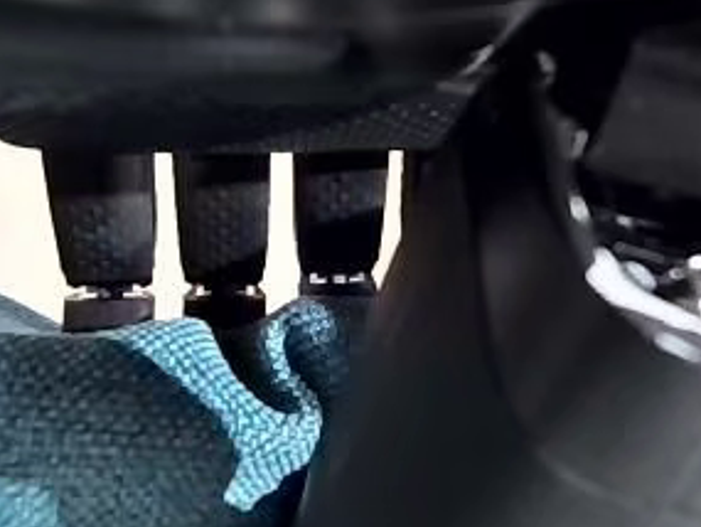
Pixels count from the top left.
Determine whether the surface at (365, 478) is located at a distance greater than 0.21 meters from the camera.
no
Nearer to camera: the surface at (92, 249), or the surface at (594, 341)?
The surface at (594, 341) is closest.
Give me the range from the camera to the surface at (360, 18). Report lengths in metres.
The camera is 0.067 meters from the surface at (360, 18).
